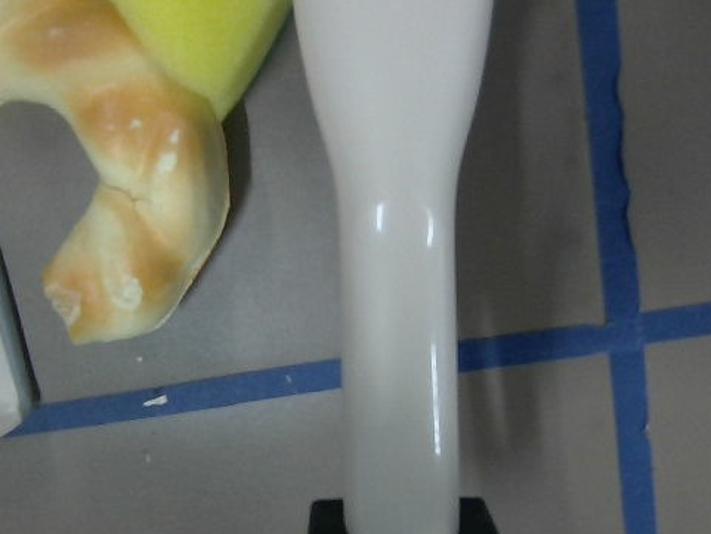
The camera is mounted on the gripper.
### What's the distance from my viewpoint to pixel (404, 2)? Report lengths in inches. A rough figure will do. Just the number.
5

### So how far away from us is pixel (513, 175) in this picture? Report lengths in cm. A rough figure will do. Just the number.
19

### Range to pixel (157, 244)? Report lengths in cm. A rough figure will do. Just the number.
18

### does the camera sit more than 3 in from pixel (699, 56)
yes

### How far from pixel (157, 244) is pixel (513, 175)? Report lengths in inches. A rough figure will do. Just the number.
4

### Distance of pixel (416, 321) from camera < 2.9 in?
no

